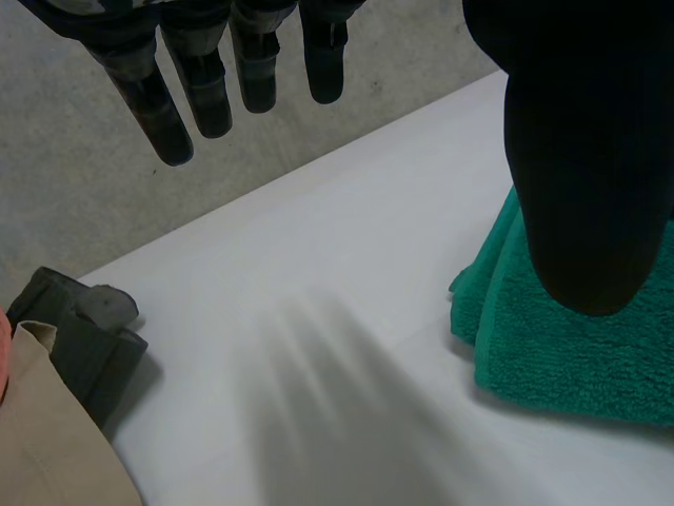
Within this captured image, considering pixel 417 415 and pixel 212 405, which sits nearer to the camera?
pixel 417 415

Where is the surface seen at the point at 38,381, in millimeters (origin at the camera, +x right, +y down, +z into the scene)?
(-188, 78, 257)

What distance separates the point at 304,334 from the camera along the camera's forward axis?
1.000 ft

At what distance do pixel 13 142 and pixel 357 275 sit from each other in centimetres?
57.3

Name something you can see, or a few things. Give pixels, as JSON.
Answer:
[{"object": "green towel", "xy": [569, 348]}]

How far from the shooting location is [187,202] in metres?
0.711

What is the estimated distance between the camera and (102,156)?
0.640m

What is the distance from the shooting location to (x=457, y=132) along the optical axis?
0.583 meters

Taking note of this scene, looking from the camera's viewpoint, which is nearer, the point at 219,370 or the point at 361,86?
the point at 219,370

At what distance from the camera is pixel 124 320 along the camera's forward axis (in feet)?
1.269

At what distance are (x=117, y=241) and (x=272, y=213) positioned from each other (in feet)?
0.982

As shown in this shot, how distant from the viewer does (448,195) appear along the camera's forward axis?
41.6 cm

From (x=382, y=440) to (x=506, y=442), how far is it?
59 mm

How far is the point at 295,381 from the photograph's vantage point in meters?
0.267

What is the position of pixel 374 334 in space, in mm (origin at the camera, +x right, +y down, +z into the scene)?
(24, 52, 277)

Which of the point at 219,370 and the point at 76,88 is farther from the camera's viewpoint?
the point at 76,88

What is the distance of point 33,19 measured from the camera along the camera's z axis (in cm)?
55.8

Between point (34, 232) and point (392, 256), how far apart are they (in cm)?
59.3
